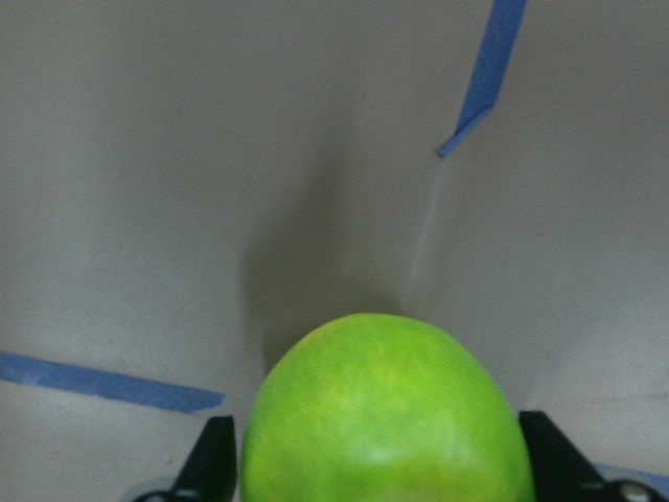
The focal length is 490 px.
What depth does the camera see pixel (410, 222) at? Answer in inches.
6.2 inches
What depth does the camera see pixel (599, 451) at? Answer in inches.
7.1 inches
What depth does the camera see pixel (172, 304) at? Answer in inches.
6.2 inches
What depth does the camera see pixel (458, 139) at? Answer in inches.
6.0 inches
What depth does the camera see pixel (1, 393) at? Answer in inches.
6.3 inches
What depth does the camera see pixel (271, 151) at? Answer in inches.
5.8 inches
